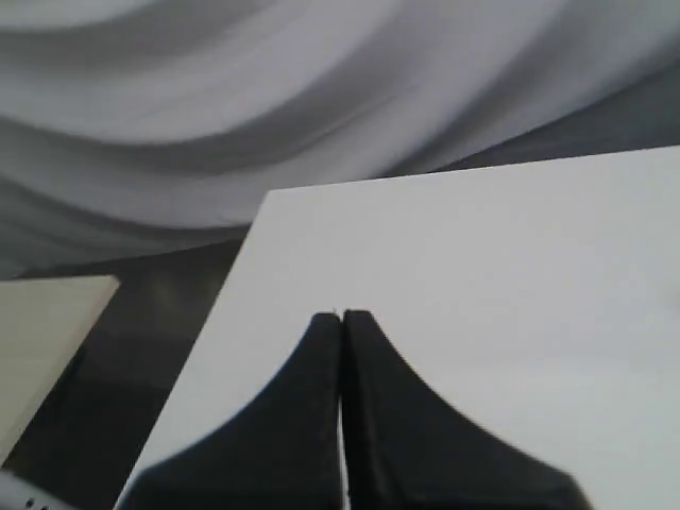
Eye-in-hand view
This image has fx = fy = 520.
Please determine how far apart point (562,136) and point (320,303) are. I need it in meters.

About 0.576 m, straight-line.

Could you check if point (544,395) is closer to the camera than 1 m? Write 1 for yes and 0 for no.

1

Depth of point (562,136) from the viewer, in meters?

I'd say 0.959 m.

which is nearer, point (199,174) or point (413,215)

Point (413,215) is closest.

Distance between point (413,215) and point (199,174) please
I need it in meters.

That's roughly 0.591 m.

what's the real distance point (374,389) to point (544,395)
I need it in meters.

Just about 0.480 m.

